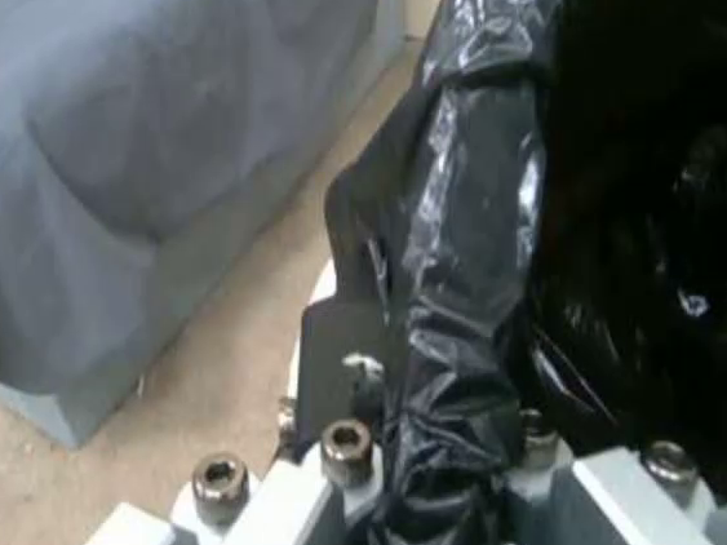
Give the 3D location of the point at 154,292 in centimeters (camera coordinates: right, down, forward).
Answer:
(-21.7, 1.6, 64.6)

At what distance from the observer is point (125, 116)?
0.514m

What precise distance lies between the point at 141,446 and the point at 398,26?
67.5cm

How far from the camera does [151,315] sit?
653 mm

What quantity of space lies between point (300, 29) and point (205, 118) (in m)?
0.176

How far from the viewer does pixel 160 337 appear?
2.232ft

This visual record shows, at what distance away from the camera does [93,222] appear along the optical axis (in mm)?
488

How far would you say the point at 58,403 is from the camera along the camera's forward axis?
57.8cm

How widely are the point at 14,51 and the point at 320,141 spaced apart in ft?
1.501

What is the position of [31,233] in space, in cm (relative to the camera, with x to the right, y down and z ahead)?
(-24.7, -2.2, 45.7)

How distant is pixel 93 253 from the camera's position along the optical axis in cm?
48.7

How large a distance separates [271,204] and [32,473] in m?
0.365

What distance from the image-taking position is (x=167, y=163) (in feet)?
1.860

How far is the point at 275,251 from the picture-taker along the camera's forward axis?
2.562 ft

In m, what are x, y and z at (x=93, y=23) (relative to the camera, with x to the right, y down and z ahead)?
(-0.225, -0.155, 0.514)

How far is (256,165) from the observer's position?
0.693 m
